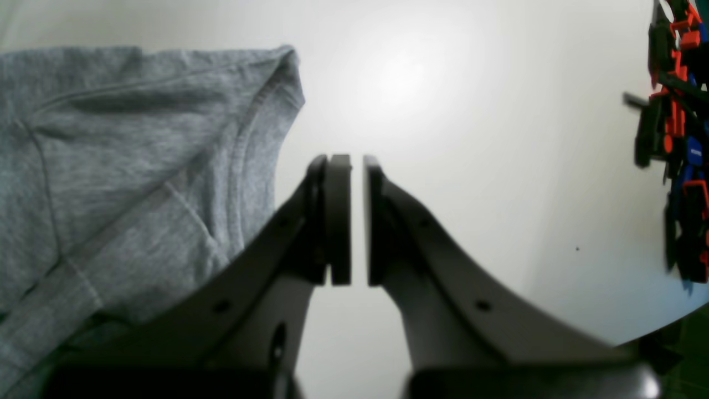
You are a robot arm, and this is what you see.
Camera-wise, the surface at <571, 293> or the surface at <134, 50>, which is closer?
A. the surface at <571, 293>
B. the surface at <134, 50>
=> B
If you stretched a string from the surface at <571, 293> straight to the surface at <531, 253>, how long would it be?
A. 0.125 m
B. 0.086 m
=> B
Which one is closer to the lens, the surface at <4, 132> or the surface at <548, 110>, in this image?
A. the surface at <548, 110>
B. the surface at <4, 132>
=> B
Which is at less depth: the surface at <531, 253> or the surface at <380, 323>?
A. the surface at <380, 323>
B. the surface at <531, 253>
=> A
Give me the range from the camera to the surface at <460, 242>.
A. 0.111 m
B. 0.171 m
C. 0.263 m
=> C
